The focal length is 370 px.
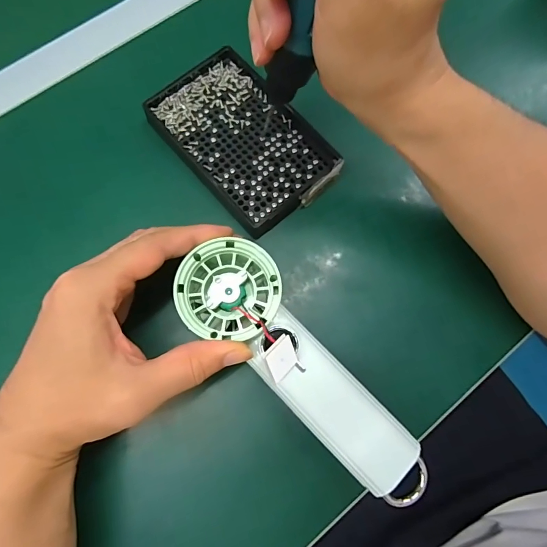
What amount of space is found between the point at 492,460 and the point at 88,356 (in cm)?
39.5

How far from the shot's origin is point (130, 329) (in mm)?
290

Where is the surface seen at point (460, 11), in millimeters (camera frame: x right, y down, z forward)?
(190, -267, 381)

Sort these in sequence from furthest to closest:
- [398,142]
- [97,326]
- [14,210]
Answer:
[14,210] > [398,142] > [97,326]

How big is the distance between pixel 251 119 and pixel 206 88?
45 millimetres

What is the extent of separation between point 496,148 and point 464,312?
0.443ft

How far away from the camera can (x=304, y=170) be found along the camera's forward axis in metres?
0.285

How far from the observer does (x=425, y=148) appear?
0.202m

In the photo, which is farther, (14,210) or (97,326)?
(14,210)

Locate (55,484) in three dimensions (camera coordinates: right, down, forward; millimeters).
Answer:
(-113, 109, 190)

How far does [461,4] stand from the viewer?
1.254 ft

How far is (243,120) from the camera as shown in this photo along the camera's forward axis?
291 millimetres

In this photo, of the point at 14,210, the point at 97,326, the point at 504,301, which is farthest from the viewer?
the point at 14,210

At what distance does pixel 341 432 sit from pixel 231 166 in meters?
0.199

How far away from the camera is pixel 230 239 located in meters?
0.225

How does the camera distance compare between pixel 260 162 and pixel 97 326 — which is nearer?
pixel 97 326

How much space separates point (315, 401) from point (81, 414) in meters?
0.124

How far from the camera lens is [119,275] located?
188mm

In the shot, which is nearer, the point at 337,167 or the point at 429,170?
the point at 429,170

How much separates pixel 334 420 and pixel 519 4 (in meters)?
0.426

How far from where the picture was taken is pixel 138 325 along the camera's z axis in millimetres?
298

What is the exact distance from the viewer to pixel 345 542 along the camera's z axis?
0.358m

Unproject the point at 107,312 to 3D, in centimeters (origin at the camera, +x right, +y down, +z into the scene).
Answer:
(-8.4, 1.9, 18.4)
